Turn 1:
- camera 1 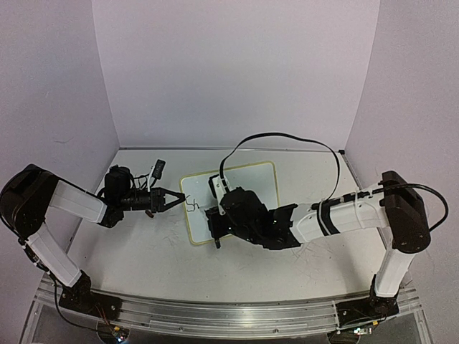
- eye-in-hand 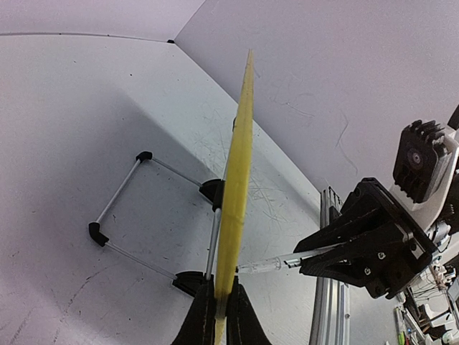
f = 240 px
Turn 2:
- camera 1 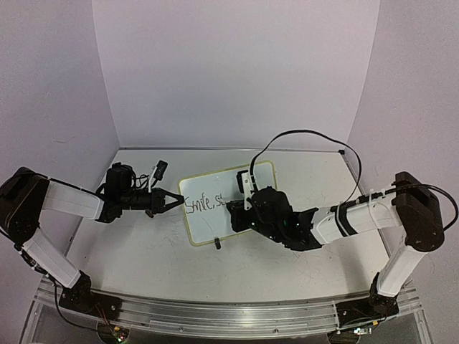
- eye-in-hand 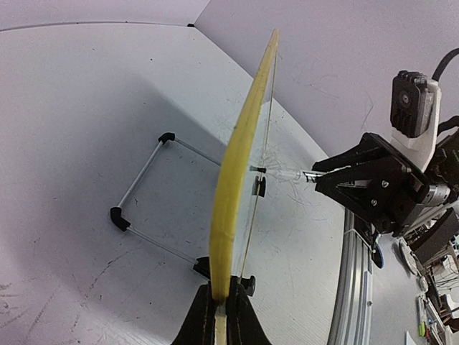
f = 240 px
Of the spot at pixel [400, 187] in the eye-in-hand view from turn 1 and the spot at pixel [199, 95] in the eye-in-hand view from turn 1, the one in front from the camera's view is the spot at pixel [400, 187] in the eye-in-hand view from turn 1.
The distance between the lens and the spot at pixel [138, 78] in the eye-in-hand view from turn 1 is 45.2 cm.
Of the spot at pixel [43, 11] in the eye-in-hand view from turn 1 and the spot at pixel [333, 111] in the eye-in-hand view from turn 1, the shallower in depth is the spot at pixel [43, 11] in the eye-in-hand view from turn 1.
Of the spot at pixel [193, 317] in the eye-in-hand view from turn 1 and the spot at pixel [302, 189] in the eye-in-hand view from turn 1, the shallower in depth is the spot at pixel [193, 317] in the eye-in-hand view from turn 1.
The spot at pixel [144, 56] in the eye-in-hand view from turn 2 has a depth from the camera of 43.0 cm.
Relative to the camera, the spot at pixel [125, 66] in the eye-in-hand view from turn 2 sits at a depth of 37.8 cm.
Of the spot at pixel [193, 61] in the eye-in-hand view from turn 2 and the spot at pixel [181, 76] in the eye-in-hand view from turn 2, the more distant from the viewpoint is the spot at pixel [193, 61] in the eye-in-hand view from turn 2.
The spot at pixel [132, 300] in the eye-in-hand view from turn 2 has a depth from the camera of 18.3 cm.
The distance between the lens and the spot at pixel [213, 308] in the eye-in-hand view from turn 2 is 7.5 cm.
